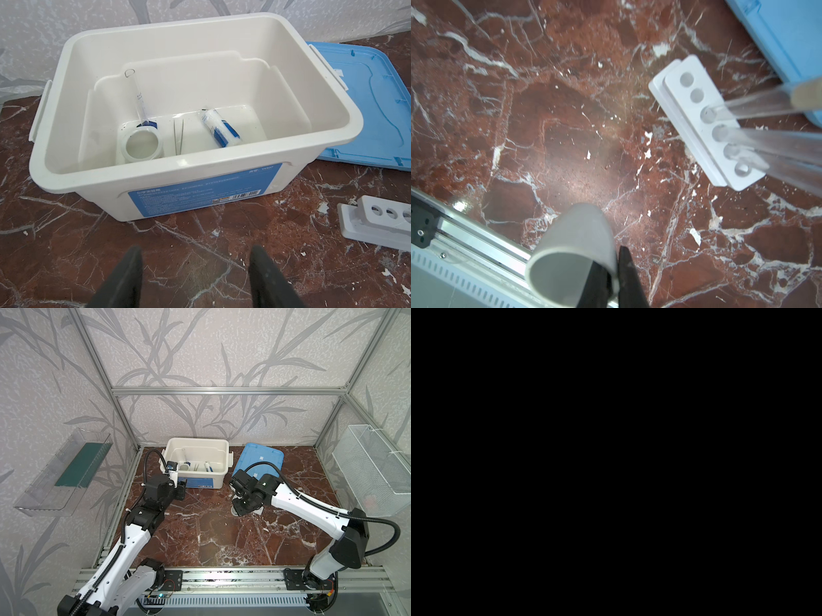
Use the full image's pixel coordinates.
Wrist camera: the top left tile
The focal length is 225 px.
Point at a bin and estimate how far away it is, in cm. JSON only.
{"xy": [71, 173], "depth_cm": 19.3}
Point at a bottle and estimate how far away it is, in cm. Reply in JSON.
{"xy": [219, 127], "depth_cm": 40.0}
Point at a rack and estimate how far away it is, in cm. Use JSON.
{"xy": [356, 213], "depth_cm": 31.9}
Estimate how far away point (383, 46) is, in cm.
60.5
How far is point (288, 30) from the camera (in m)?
0.326
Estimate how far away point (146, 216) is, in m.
0.321
